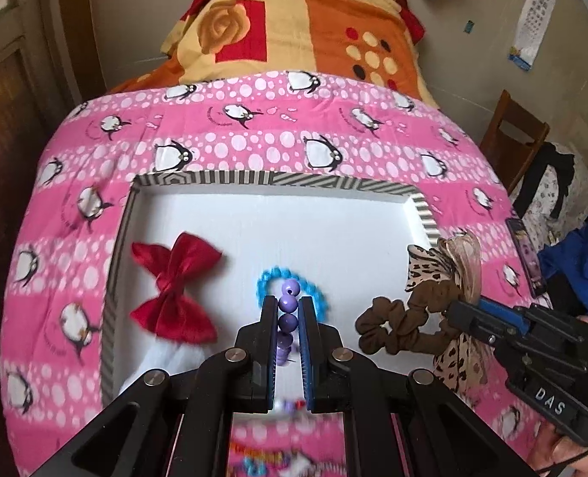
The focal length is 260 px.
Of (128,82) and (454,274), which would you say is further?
(128,82)

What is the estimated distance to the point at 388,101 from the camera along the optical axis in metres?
0.392

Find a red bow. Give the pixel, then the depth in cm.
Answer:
(175, 287), 19.4 cm

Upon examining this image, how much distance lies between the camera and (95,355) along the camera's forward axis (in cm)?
16.9

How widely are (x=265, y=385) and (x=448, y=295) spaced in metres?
0.141

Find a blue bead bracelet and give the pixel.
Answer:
(319, 297)

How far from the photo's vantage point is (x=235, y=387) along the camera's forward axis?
0.066m

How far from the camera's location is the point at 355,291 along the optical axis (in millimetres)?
251

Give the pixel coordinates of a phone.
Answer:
(525,257)

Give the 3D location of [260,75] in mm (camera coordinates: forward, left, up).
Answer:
(349, 50, 253)

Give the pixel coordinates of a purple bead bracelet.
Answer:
[288,302]

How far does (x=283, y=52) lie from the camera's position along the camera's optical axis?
1.185 feet

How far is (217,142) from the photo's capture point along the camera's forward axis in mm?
304

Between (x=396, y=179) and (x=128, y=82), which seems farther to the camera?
(x=128, y=82)

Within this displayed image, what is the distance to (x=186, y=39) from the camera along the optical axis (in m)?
0.358

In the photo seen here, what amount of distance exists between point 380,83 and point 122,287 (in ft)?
1.676

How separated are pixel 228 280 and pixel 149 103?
0.303m

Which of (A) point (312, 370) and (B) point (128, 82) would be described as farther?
(B) point (128, 82)

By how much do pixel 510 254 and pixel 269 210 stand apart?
40.7 cm

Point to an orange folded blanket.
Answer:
(289,28)

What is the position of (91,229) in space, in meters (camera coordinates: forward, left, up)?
(0.225, 0.221, 0.011)

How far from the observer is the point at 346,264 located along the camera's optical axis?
26.4 centimetres

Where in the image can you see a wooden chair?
[506,153]
